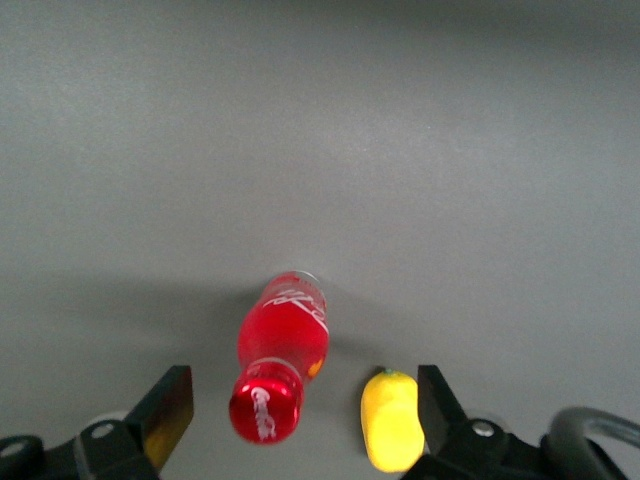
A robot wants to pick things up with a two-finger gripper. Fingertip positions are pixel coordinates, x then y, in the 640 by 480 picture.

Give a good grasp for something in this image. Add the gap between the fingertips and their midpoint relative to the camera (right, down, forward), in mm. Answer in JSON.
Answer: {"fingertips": [[220, 351], [331, 372]], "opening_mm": 48, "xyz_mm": [-21, 52, 164]}

